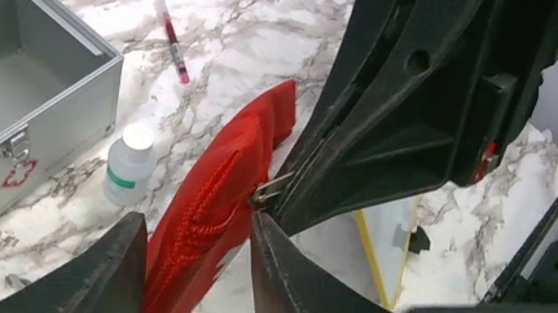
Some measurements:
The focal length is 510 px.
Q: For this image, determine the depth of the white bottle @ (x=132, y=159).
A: 45.6 centimeters
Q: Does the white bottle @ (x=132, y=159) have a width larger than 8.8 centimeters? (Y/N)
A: N
